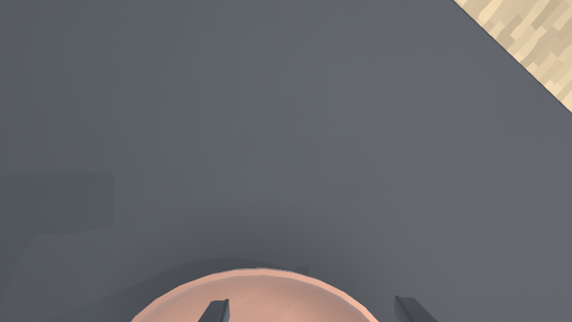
pixel column 45, row 264 camera distance = 7 inches
pixel column 451, row 291 to pixel column 312, row 291 straight line = 4 inches
pixel column 425, row 238 depth (from camera) = 7 inches
